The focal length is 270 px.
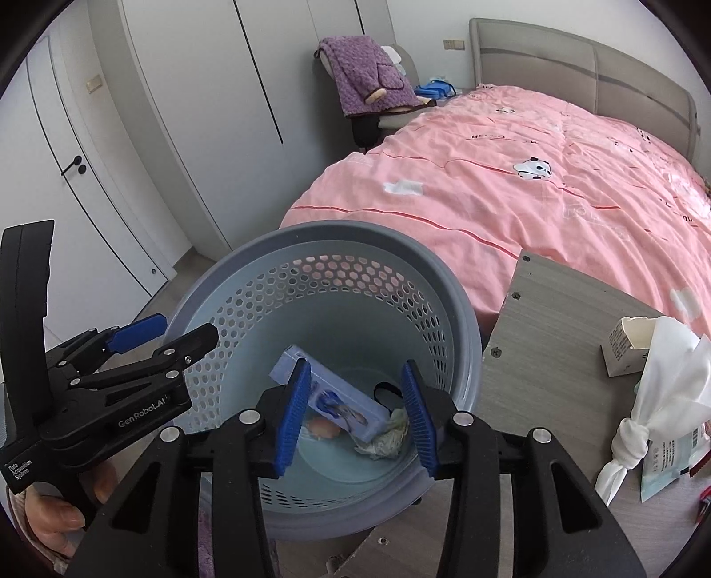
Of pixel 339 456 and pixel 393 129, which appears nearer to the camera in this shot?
pixel 339 456

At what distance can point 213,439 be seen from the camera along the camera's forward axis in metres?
0.069

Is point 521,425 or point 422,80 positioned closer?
point 521,425

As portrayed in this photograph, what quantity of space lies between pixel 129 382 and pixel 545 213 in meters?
0.543

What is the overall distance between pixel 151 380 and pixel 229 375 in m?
0.188

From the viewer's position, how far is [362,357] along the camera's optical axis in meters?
0.391

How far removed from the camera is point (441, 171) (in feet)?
1.584

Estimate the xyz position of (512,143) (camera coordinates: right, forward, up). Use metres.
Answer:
(0.403, 0.538, 0.398)

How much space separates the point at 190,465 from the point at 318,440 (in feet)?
1.129

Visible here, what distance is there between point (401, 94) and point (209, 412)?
58.60 inches

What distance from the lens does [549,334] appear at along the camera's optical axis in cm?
16.8

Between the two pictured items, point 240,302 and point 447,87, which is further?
point 447,87

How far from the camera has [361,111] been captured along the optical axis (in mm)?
1085

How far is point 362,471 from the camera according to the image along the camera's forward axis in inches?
12.85

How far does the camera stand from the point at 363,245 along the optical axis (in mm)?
252

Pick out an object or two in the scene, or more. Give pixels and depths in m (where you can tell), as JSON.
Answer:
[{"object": "pale blue cartoon box", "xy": [337, 400]}, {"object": "small carton", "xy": [622, 351]}, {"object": "pink pig toy", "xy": [321, 427], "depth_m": 0.364}, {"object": "grey wooden tabletop", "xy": [555, 337], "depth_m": 0.165}, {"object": "crumpled paper wad", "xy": [384, 437], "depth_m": 0.316}, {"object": "knotted white bag", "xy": [657, 400]}]

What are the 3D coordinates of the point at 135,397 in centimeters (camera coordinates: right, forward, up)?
(-9.6, 8.3, -4.3)

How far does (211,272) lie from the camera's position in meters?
0.244
